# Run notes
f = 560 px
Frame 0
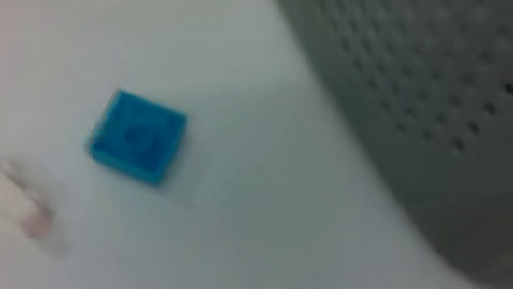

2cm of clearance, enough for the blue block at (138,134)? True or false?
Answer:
False.
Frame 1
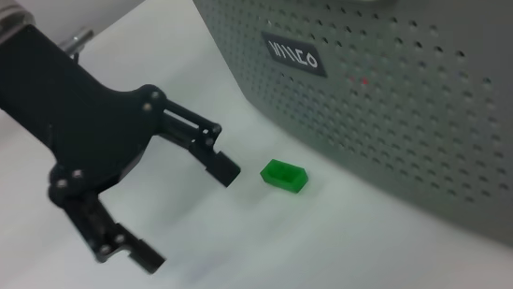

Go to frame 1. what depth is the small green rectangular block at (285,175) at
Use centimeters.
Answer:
Around 39.1cm.
